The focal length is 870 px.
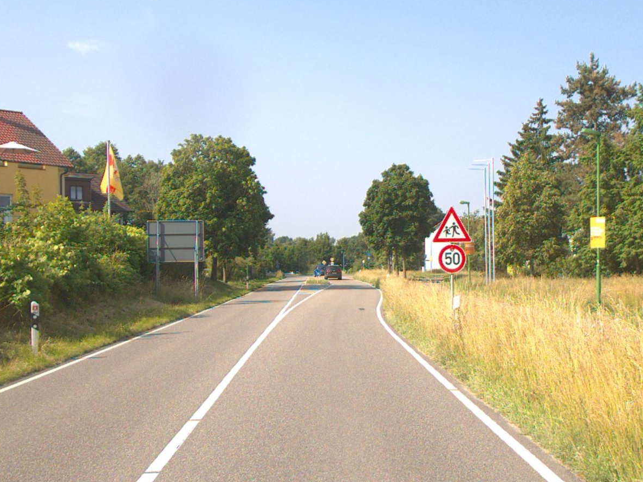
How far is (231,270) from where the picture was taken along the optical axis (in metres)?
78.8

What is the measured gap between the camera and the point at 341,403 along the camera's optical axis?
9.81 metres

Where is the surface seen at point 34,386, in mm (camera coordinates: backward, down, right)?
(-12095, 1916, -3954)

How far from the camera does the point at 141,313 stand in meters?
27.5

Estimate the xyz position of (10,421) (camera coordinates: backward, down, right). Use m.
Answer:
(-9.13, 1.79, -3.24)

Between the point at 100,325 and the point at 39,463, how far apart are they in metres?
16.9

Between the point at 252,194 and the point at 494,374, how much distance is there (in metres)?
51.5

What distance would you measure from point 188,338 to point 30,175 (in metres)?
31.5

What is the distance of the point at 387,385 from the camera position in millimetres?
11510

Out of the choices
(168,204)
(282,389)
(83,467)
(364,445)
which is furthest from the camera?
(168,204)

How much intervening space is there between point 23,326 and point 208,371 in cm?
826

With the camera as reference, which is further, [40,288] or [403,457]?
[40,288]

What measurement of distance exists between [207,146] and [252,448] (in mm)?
56465

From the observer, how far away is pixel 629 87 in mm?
66709

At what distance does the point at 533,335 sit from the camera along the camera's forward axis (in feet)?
34.8

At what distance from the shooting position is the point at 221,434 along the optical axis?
794 centimetres

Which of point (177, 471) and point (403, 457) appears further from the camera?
point (403, 457)

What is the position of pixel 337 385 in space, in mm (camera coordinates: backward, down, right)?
(-11252, 1786, 203)

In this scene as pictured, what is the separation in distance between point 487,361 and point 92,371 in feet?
20.3

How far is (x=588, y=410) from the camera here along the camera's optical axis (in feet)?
23.2

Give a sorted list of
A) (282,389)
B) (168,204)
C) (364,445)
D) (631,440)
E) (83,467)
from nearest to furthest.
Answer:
(631,440) → (83,467) → (364,445) → (282,389) → (168,204)

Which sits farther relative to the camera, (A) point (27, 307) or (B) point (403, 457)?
(A) point (27, 307)

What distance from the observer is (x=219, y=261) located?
231 ft
